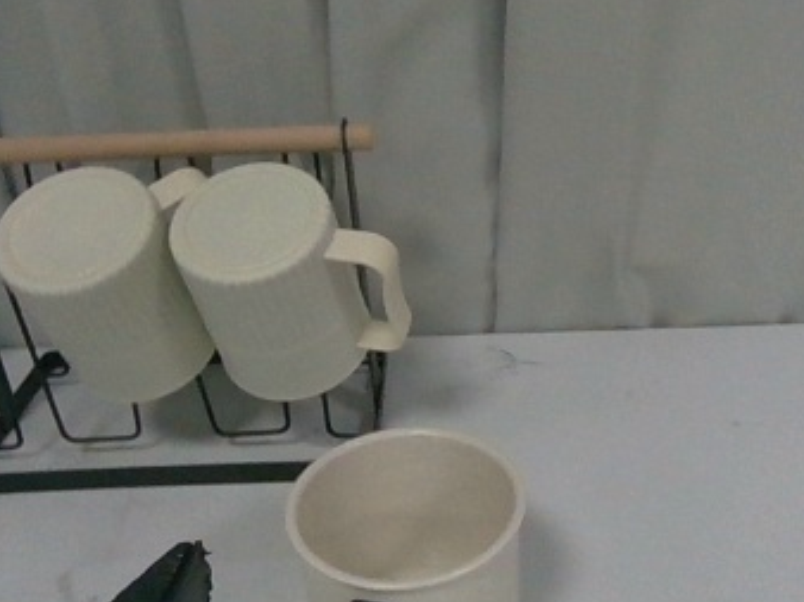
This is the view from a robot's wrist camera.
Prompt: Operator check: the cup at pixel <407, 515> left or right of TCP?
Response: Left

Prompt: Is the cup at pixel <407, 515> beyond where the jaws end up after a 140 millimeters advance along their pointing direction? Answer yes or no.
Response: Yes

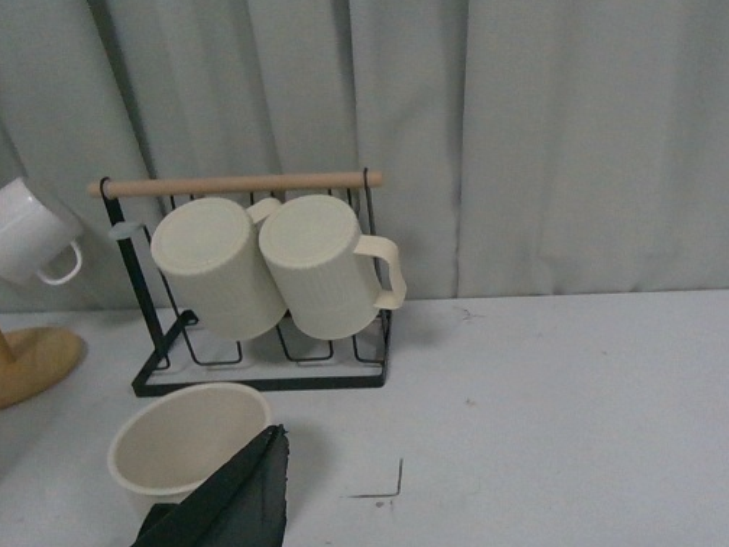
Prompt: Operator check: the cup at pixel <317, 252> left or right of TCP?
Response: Left

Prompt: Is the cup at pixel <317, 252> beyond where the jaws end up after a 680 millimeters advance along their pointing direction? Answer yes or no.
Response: No

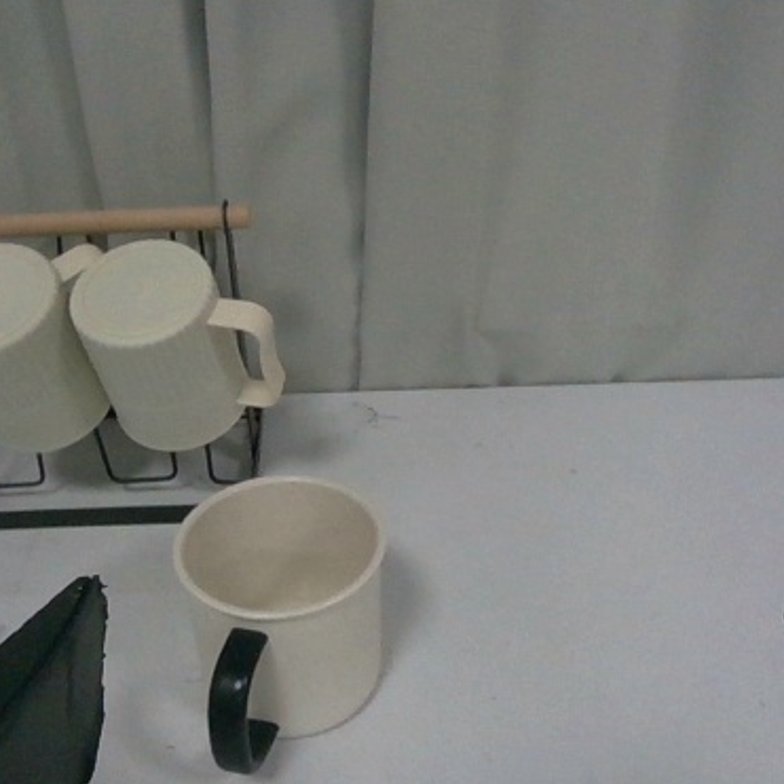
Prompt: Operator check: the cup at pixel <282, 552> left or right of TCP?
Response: Left

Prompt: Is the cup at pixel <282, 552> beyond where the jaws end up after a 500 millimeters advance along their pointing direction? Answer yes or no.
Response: No

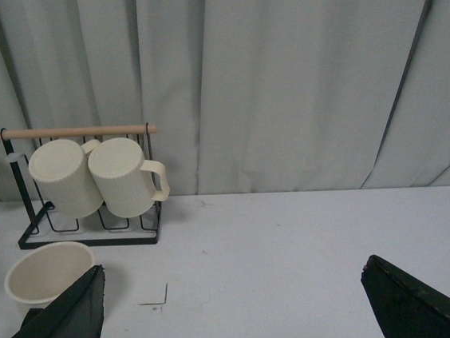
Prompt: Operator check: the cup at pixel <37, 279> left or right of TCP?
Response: Left

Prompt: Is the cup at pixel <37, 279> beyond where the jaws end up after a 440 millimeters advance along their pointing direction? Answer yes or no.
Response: No

